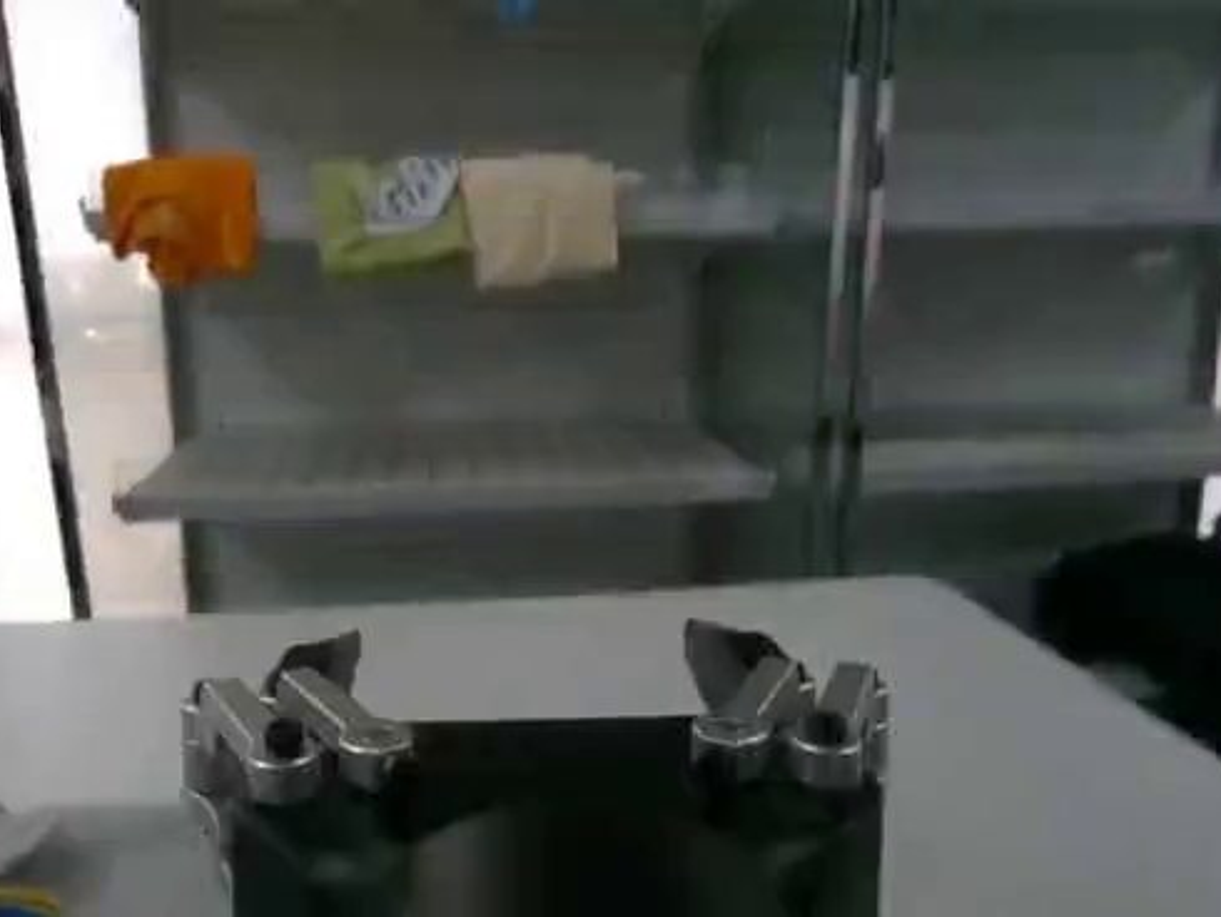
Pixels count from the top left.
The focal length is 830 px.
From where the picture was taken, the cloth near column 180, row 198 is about 100.5 cm away.
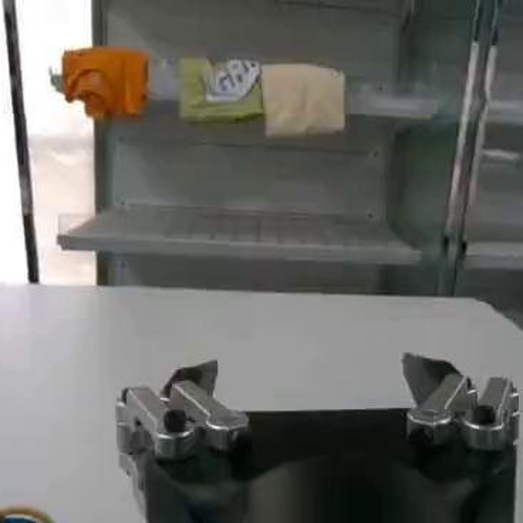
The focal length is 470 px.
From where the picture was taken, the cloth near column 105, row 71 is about 103.5 cm away.
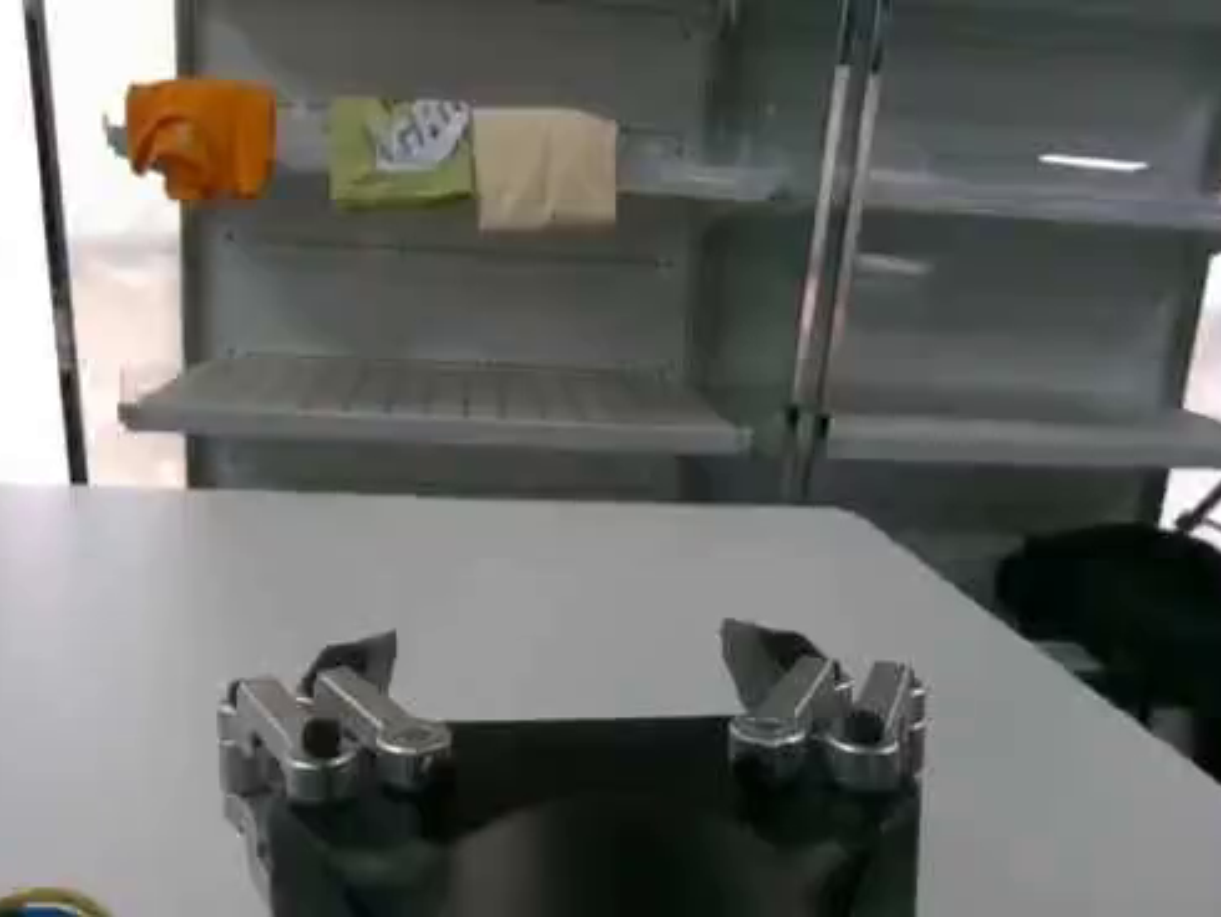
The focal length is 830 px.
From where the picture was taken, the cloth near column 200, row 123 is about 104.5 cm away.
